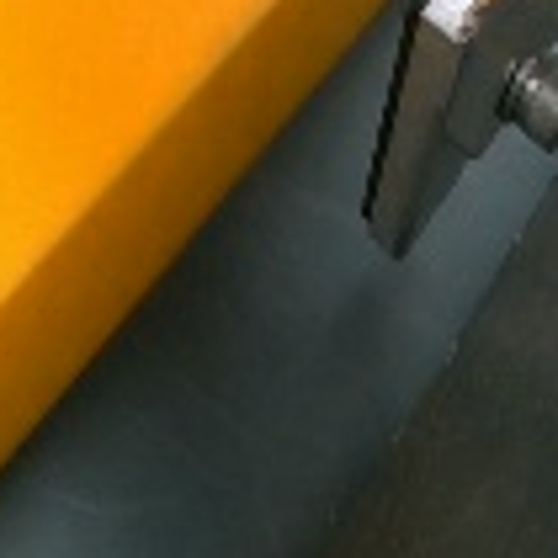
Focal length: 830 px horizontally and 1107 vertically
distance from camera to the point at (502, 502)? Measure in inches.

I'd estimate 4.5 in.

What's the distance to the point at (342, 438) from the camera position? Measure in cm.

13.9 cm.

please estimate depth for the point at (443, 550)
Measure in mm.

That's 114 mm.

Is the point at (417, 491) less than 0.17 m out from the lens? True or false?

True.

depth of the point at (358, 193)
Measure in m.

0.157 m, roughly.

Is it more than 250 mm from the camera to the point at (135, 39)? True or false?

False.

